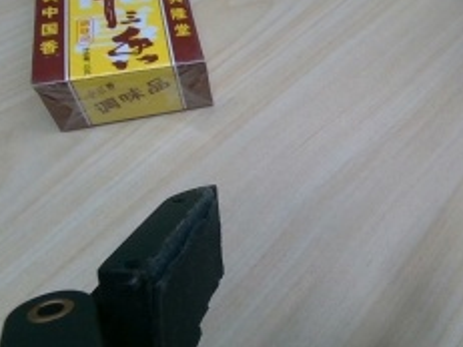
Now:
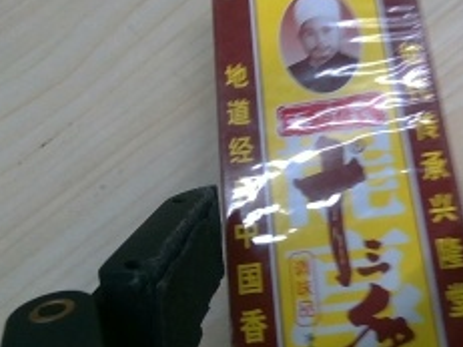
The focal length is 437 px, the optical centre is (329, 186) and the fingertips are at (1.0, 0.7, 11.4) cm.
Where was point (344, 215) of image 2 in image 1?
[114, 2]
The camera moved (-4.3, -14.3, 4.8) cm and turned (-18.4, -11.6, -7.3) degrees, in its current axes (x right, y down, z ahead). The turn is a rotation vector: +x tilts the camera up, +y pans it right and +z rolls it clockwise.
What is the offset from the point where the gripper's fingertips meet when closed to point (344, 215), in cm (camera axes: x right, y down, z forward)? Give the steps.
Same point in image 1: (114, 2)
Lens distortion: small
Without the rotation = (114, 2) rotated by (18.4, 11.6, 7.3) degrees = (219, -198)
Parallax in y = -198 - 215 = -413 px
Pixels from centre = -198 - 186 = -384 px
Depth = (focal length * move down - pixels from centre * move ahead) / parallax = (437 * (-14.3) - (-384) * 4.8) / (-413) = (-6249.1 - (-1843.2)) / (-413) = -4405.9 / (-413) = 10.7 cm
Right of the camera = (x - centre x) * depth / focal length = (344 - 329) * 10.7 / 437 = 0.4 cm
Down from the camera = (y - centre y) * depth / focal length = (215 - 186) * 10.7 / 437 = 0.7 cm
From the fingertips = (right, down, depth) - fingertips = (0.4, 0.7, 10.7) - (1.0, 0.7, 11.4) = (-0.6, 0.0, -0.7) cm
Between the fingers? yes
